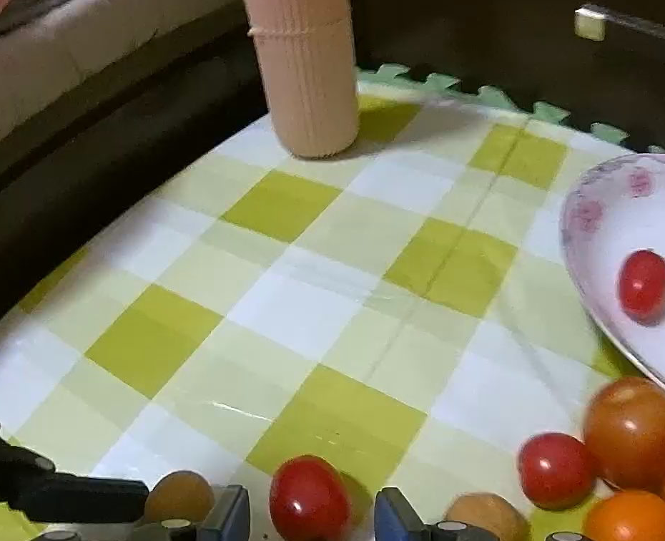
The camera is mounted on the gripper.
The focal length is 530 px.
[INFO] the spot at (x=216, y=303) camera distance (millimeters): 272
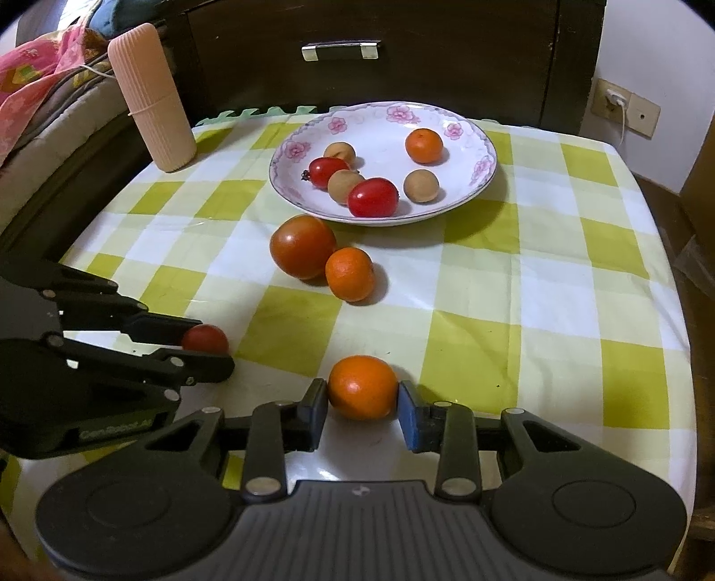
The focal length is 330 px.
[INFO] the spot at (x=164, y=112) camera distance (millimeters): 270
